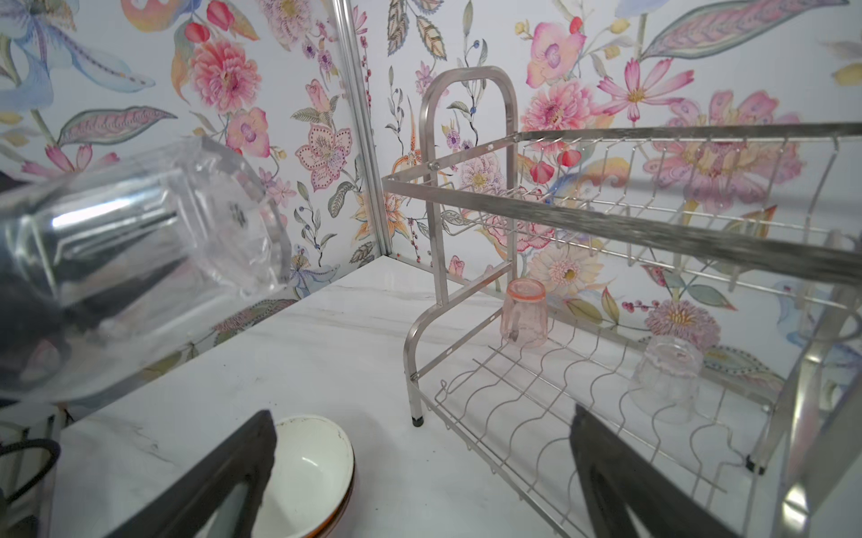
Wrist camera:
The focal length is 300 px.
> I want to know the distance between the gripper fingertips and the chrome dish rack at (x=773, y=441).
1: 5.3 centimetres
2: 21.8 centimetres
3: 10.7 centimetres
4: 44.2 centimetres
4
